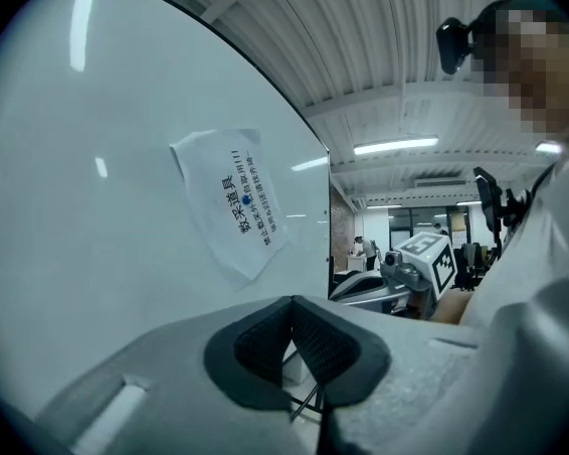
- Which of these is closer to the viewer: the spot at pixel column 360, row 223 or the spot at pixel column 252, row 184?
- The spot at pixel column 252, row 184
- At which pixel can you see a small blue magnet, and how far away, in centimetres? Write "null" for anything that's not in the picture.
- column 245, row 201, 31.1 cm
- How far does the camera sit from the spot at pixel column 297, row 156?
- ~48.9 cm
